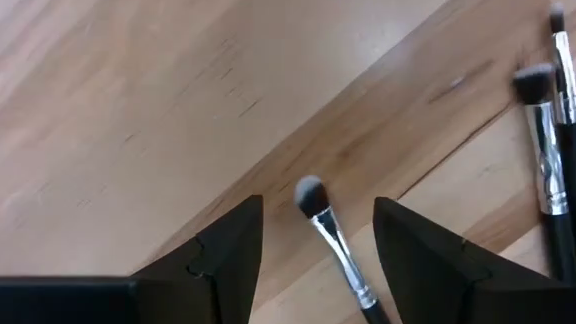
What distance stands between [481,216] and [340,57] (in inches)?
3.13

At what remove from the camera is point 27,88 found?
0.335 ft

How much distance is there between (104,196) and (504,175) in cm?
14.3

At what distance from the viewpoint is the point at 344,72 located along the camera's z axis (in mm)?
107

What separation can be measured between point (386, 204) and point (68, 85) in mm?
107

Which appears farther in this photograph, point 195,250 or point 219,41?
point 219,41

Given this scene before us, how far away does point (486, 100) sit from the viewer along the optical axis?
0.367ft

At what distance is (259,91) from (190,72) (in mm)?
23

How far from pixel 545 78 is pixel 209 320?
0.425ft

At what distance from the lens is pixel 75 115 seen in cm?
10.5

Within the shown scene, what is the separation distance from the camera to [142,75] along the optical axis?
10.3cm

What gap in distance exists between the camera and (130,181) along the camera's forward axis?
0.11m

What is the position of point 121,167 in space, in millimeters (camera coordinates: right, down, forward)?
(-57, 2, 109)

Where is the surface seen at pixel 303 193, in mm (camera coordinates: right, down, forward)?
(5, 11, 114)

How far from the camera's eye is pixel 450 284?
62 millimetres

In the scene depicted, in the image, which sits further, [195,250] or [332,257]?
[332,257]

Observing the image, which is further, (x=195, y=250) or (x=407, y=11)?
(x=407, y=11)

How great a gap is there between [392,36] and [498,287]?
8.2 cm

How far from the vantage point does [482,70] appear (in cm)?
10.9

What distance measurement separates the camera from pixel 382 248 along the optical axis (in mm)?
92

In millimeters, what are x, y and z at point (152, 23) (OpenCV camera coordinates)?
(-43, -43, 100)
